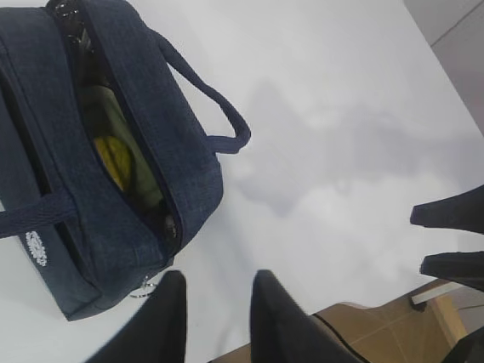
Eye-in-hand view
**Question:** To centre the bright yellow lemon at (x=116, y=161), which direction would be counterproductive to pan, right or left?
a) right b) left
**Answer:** a

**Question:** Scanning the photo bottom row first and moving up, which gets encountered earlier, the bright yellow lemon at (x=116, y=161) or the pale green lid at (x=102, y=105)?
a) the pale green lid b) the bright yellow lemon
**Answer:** b

